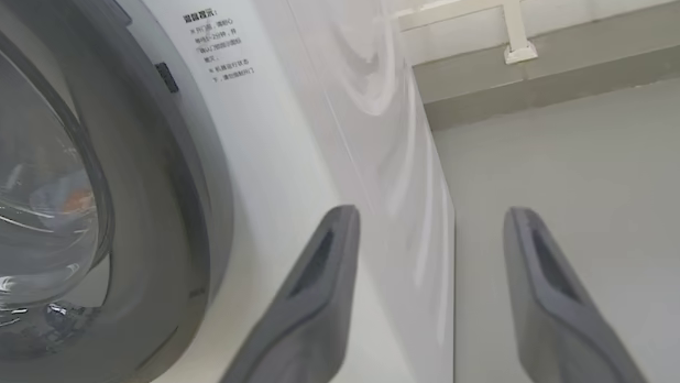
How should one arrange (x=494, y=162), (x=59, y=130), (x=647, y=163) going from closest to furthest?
1. (x=59, y=130)
2. (x=647, y=163)
3. (x=494, y=162)

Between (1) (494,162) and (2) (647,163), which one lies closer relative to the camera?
(2) (647,163)

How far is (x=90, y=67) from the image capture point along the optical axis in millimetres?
331

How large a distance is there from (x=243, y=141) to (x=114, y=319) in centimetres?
19.1

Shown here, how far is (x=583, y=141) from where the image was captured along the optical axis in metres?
0.976

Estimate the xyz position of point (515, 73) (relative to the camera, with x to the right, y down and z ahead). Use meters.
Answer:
(0.387, -0.264, 1.159)

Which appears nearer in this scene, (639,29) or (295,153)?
(295,153)

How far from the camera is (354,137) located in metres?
0.463

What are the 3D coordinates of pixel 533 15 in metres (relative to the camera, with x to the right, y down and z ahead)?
(0.464, -0.428, 1.255)

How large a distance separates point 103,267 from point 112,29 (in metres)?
0.205

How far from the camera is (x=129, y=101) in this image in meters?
0.335

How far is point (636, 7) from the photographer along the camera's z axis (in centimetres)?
121.1

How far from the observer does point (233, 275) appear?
0.462 meters

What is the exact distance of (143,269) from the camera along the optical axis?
16.59 inches

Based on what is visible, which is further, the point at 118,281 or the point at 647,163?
the point at 647,163

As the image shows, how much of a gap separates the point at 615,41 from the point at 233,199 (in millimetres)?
1039

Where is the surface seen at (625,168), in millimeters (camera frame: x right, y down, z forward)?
(483, -38, 865)

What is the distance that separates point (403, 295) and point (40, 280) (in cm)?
32.2

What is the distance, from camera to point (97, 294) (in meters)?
0.465

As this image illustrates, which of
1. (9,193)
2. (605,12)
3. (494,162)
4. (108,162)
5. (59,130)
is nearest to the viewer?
(108,162)

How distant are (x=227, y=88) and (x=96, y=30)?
0.081 metres

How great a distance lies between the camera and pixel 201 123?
38.2 cm

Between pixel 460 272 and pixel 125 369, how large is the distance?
48.4 centimetres
